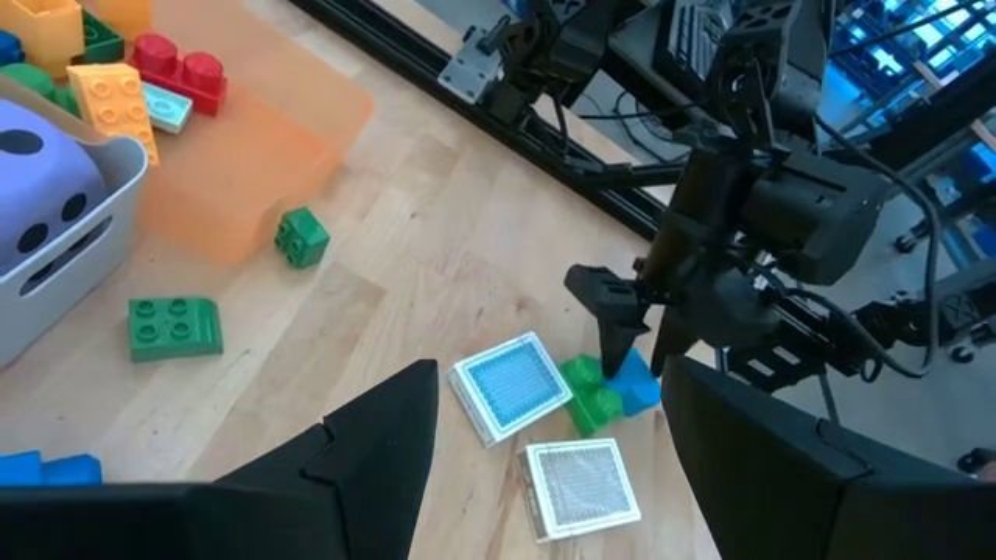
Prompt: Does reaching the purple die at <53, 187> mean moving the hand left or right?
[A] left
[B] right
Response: A

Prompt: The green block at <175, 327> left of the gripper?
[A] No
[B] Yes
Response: B

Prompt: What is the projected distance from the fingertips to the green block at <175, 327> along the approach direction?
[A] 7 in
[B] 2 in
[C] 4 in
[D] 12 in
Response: A

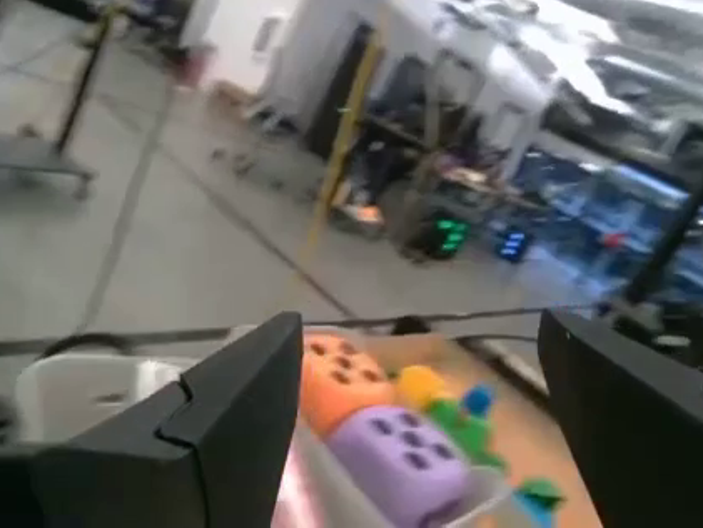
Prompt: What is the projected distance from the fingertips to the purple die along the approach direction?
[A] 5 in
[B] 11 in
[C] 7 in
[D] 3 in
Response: C

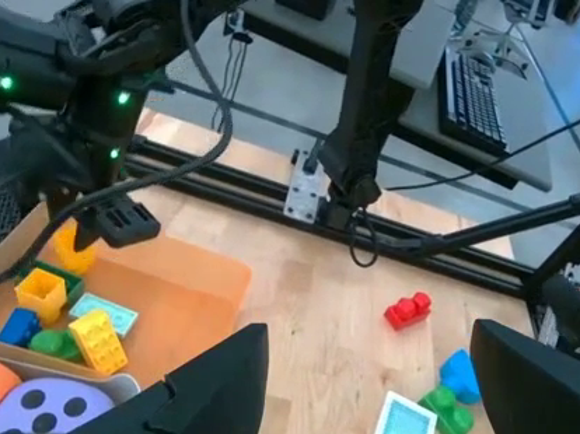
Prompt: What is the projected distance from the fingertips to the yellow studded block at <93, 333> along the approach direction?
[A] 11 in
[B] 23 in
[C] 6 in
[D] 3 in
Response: A

